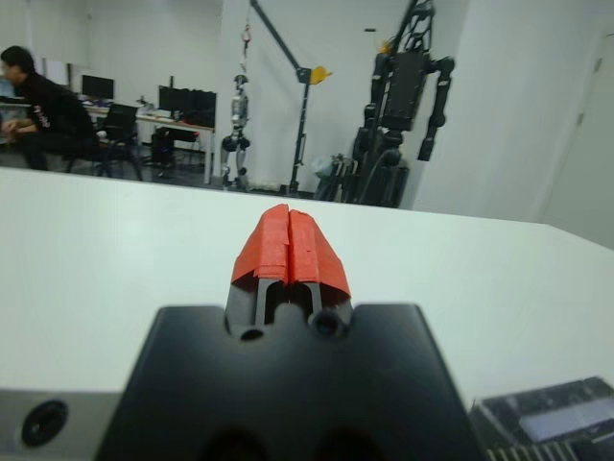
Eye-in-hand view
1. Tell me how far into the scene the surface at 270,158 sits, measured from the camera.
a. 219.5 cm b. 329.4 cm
b. 329.4 cm
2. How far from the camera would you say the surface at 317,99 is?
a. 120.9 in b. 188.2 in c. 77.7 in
a. 120.9 in
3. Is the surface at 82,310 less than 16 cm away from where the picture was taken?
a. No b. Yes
a. No
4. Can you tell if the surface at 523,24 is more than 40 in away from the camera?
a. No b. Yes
b. Yes
